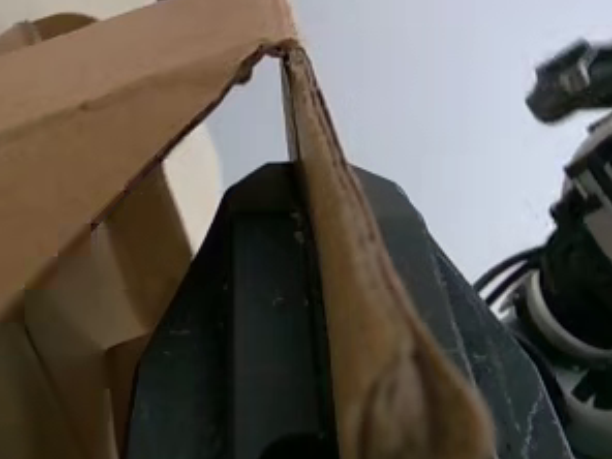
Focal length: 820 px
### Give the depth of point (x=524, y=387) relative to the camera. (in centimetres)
6.9

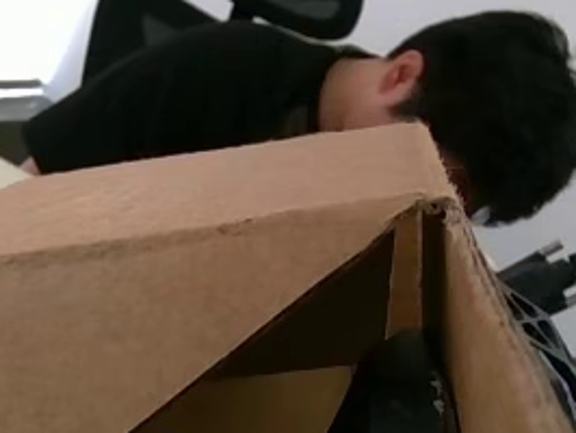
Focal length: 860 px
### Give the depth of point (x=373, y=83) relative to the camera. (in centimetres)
95.2

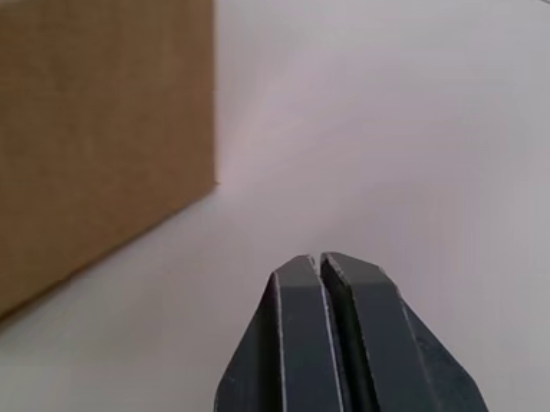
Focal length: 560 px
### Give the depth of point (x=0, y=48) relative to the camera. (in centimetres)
8.4

